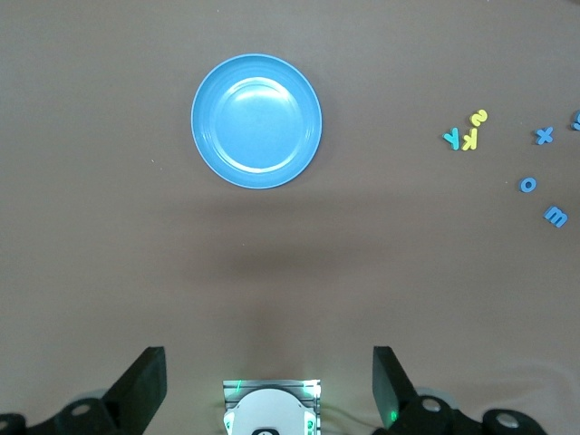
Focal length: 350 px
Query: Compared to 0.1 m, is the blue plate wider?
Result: yep
